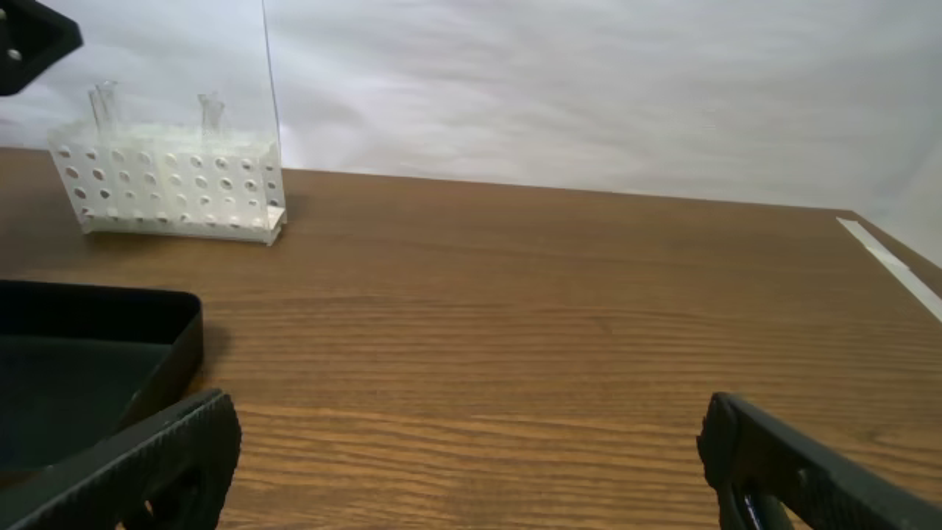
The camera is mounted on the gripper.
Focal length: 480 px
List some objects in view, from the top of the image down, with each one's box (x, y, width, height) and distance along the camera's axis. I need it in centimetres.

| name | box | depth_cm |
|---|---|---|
| white test tube rack | [49, 82, 238, 162] | 43.8 |
| black plastic tray | [0, 281, 203, 206] | 31.6 |

